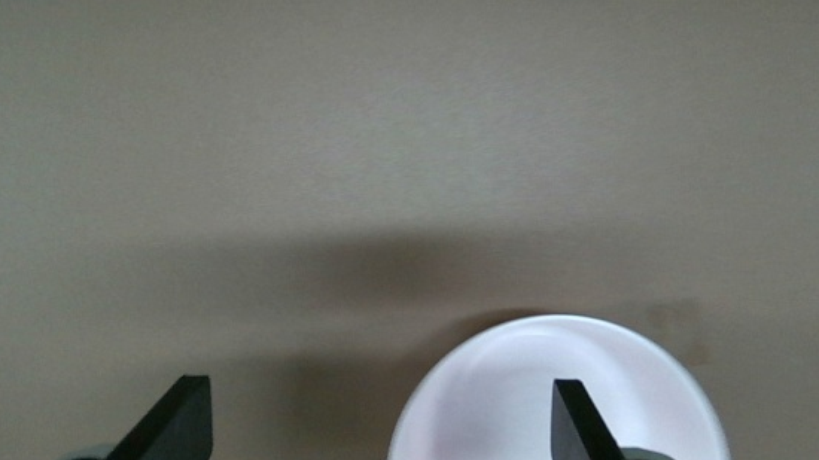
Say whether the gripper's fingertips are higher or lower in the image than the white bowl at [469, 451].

higher

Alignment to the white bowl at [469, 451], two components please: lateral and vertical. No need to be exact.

right: 3 centimetres, down: 6 centimetres

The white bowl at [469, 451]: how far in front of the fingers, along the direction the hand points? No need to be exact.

approx. 8 centimetres

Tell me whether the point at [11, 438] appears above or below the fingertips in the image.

below

